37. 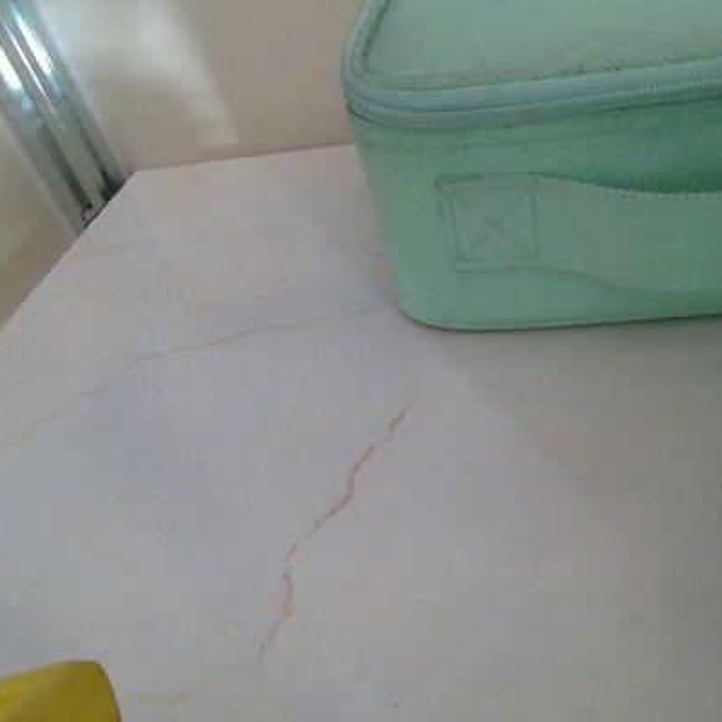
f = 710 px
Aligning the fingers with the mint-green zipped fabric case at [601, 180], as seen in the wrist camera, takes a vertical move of 4.8cm up.
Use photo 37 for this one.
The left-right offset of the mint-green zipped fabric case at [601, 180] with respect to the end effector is 4.0cm right.
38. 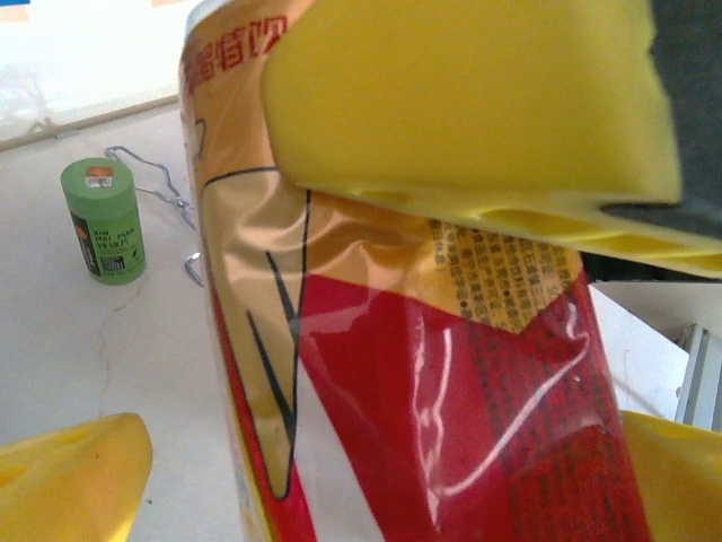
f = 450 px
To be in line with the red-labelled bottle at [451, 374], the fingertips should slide 0.9cm right.
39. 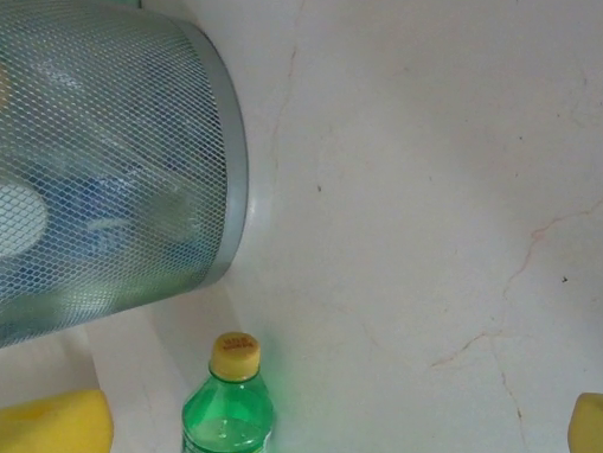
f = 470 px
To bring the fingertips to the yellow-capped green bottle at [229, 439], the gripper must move 6.8cm left, 16.4cm down and 13.5cm forward.
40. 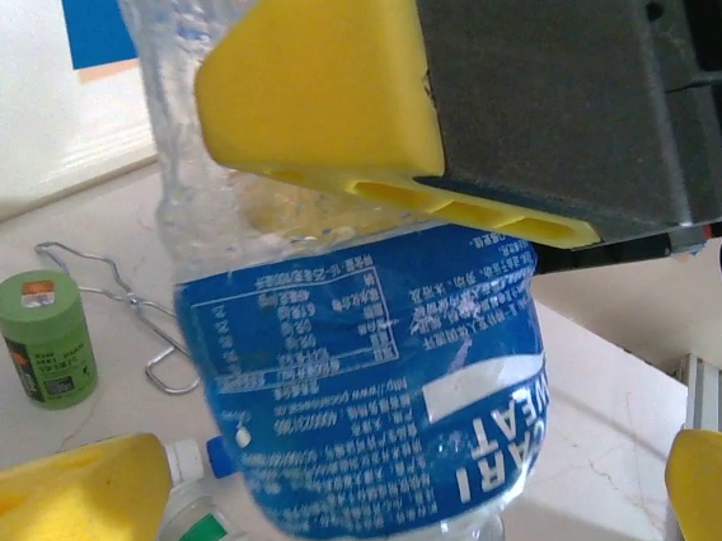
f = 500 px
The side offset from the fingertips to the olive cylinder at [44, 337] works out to 24.9cm left.
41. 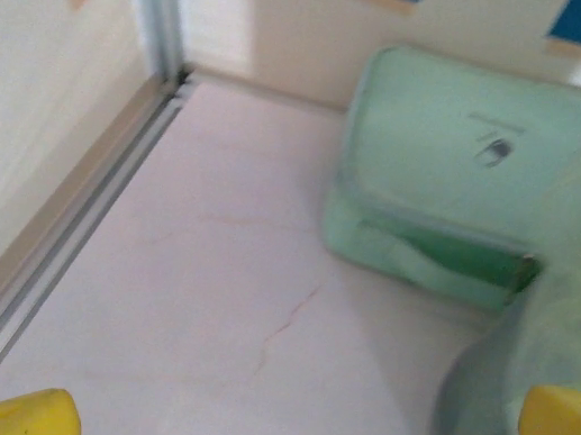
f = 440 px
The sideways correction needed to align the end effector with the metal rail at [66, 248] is 19.8cm left.
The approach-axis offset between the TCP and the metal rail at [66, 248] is 27.3cm.
